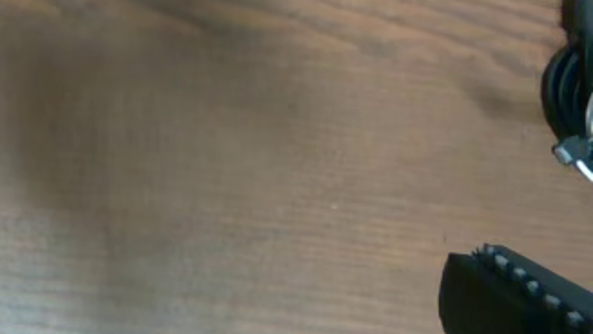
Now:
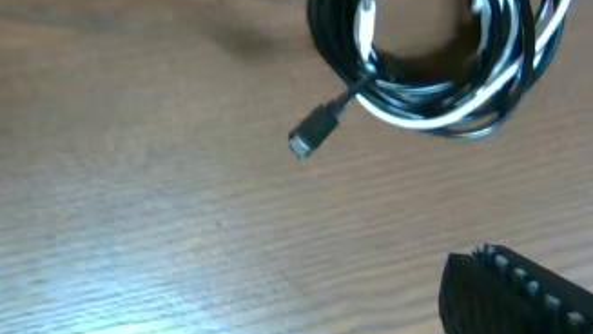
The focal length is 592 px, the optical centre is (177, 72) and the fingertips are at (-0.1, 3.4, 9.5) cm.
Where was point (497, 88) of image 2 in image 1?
out of view
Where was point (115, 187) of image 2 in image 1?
[367, 175]
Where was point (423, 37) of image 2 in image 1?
out of view
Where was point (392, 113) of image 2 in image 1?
out of view
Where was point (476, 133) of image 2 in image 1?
out of view
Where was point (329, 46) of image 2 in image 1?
[560, 117]
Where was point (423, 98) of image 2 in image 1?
out of view
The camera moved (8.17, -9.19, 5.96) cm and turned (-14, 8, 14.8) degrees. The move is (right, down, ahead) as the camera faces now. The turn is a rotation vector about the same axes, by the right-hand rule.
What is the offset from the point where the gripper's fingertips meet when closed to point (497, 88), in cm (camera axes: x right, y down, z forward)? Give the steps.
Match in image 1: out of view, so can't triangulate
Depth ≈ 27.1 cm
Right of the camera ≈ 14.8 cm
Down from the camera ≈ 0.7 cm
From the fingertips = (right, down, depth) − fingertips = (14.8, 0.7, 27.1) − (-0.1, 3.4, 9.5) = (14.9, -2.7, 17.6) cm
Is that point where the fingertips would close? no
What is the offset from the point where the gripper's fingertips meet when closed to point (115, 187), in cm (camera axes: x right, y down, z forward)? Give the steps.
Match in image 1: (367, 175)
Lens distortion: small
Corrected for the turn = (367, 175) rotated by (14, -8, -14.8) degrees = (280, -10)
Shift in y = -10 − 187 = -197 px
Pixels from centre = -10 − 72 = -82 px
Depth = (focal length × move down − pixels from centre × move ahead) ÷ shift = (592 × (-9.19) − (-82) × 5.96) ÷ (-197) = (-5440.48 − (-488.72)) ÷ (-197) = -4951.76 ÷ (-197) = 25.1 cm
Right of the camera = (x − centre x) × depth ÷ focal length = (115 − 177) × 25.1 ÷ 592 = -2.6 cm
Down from the camera = (y − centre y) × depth ÷ focal length = (187 − 72) × 25.1 ÷ 592 = 4.9 cm
From the fingertips = (right, down, depth) − fingertips = (-2.6, 4.9, 25.1) − (-0.1, 3.4, 9.5) = (-2.5, 1.5, 15.6) cm
Is that point where the fingertips would close? no
